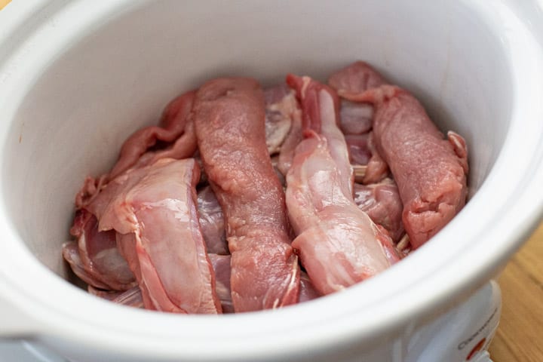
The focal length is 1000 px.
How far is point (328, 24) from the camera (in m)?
0.603
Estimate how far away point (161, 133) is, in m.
0.591
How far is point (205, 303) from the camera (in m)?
0.486
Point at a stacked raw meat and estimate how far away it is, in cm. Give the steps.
Location: (268, 194)
Edges: (62, 249), (464, 143)
Span in pixels = sqrt((464 - 62)^2 + (249 - 143)^2) = 416 px
Physical span ≈ 22.5 cm
Depth = focal length * physical span / span in pixels = 1000 * 22.5 / 416 = 54.1 cm
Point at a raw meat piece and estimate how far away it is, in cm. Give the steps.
Location: (247, 193)
Edges: (222, 80), (272, 306)
Span in pixels = sqrt((272 - 222)^2 + (306 - 80)^2) = 231 px
Physical span ≈ 12.5 cm
Depth = focal length * physical span / span in pixels = 1000 * 12.5 / 231 = 54.1 cm
